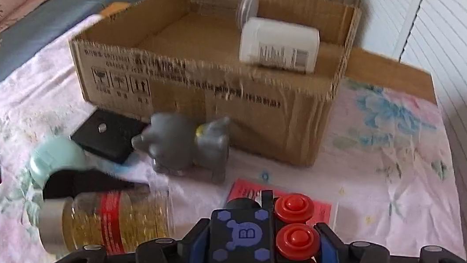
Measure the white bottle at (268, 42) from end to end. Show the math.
True size ≈ 8.3 cm
Edges: (241, 38), (317, 51)
Size in the image = √((317 − 241)² + (51 − 38)²) = 77 px
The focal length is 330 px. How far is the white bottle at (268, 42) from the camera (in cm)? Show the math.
Distance from the camera = focal length × true size / size in the image = 330 × 8.3 / 77 = 35.6 cm
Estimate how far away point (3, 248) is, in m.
0.190
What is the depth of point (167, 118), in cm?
25.4
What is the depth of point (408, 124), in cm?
34.1
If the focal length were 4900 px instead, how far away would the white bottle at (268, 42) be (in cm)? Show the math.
Distance from the camera = focal length × true size / size in the image = 4900 × 8.3 / 77 = 528.2 cm
